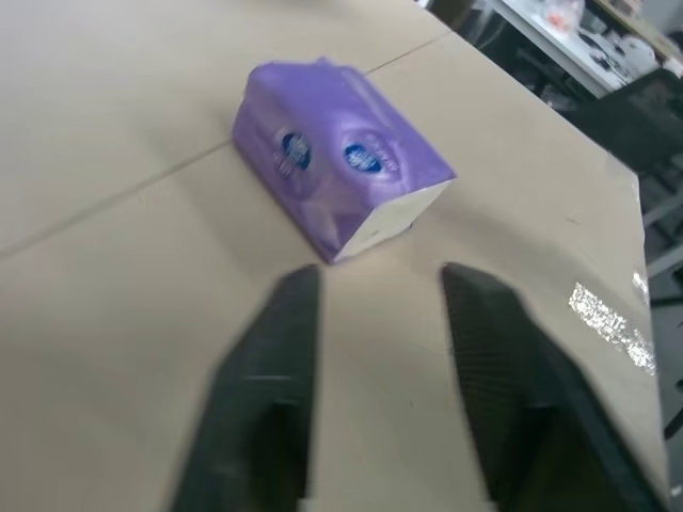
What is the distance between the camera and the point at column 336, row 214? Roughly is fine.
=> 8 inches
Point to a tissue box. If it isn't there, say "absent".
=> column 335, row 187
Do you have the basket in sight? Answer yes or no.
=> no
Is the point at column 190, row 206 less than 4 inches out from the lens? Answer yes or no.
=> no
